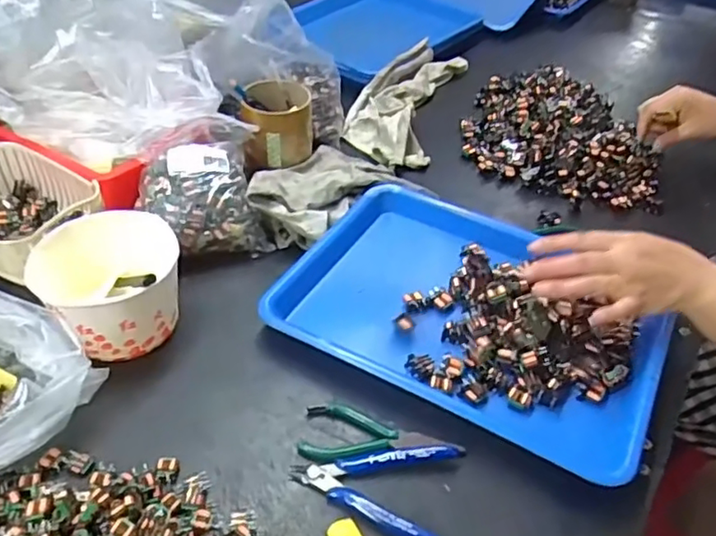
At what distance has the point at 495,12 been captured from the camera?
1033mm

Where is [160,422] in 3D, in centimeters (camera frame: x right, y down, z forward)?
(-15.8, 12.5, 49.4)

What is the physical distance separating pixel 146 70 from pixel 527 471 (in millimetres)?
534

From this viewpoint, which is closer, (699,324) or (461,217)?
(699,324)

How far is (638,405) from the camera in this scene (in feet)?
1.62

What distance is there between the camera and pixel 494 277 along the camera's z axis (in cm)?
60.0

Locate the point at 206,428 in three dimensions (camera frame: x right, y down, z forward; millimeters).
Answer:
(-121, 128, 490)

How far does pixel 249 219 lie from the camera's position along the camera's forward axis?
0.63 meters

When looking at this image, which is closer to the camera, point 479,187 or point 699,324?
point 699,324

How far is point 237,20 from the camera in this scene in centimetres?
74.1

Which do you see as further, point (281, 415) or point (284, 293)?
point (284, 293)

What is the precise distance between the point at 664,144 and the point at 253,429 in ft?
1.91

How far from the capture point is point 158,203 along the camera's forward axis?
604mm

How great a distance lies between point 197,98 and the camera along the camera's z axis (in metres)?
0.64

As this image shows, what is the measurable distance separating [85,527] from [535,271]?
0.38m

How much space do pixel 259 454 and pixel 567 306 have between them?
0.29 meters

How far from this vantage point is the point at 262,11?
735 millimetres

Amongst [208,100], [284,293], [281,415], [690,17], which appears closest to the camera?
[281,415]

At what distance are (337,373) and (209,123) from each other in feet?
1.00

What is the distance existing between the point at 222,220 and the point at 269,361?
0.15 meters

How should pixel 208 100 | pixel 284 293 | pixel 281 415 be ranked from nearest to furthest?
pixel 281 415 → pixel 284 293 → pixel 208 100

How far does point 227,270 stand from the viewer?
0.62 meters

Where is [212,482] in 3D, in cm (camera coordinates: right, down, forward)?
(-10.6, 15.7, 45.0)
